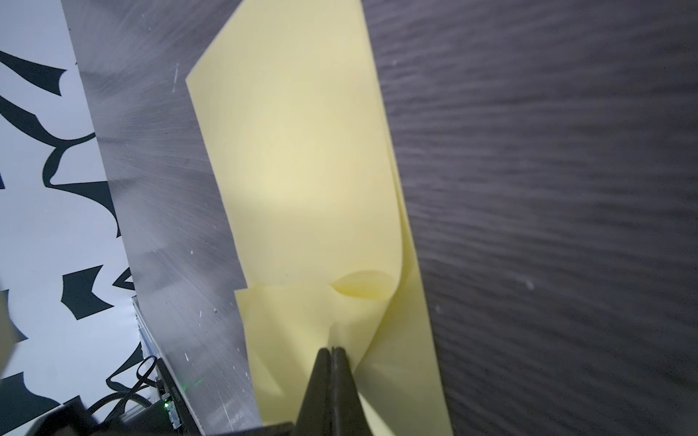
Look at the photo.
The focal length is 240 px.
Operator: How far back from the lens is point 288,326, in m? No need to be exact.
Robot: 0.12 m
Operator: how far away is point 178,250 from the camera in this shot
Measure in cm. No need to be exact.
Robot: 22 cm
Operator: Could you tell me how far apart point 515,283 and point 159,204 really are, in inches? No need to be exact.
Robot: 11 in
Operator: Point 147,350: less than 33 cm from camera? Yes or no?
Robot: No
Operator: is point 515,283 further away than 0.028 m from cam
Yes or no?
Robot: Yes
